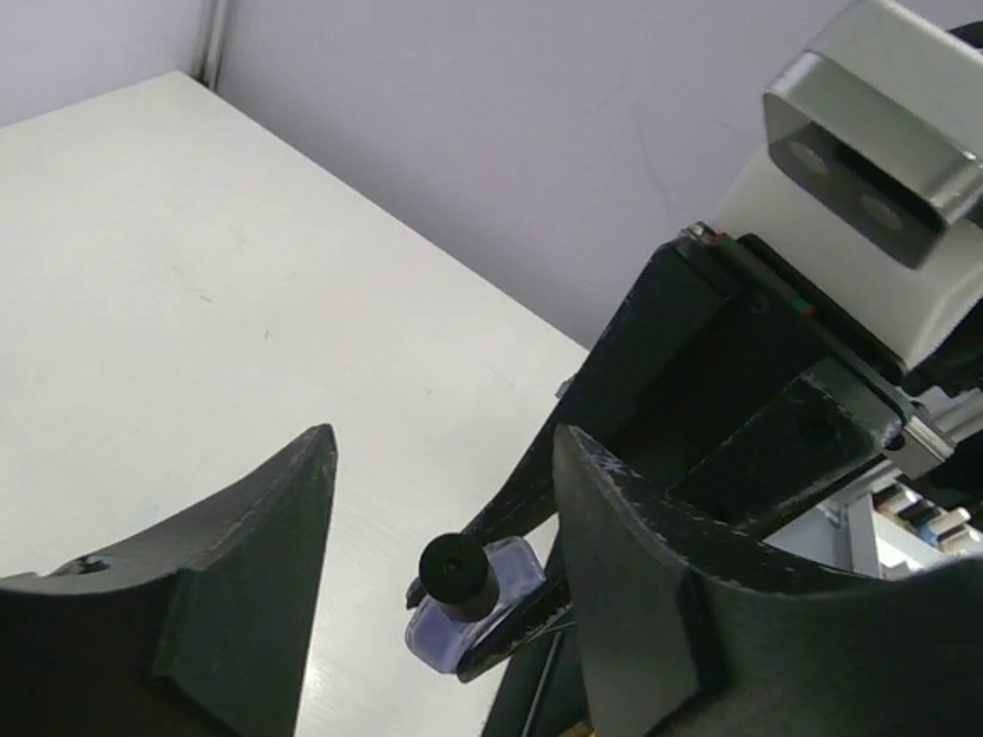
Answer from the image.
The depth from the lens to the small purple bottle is 5.7 inches.
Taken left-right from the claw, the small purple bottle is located 0.3 inches right.
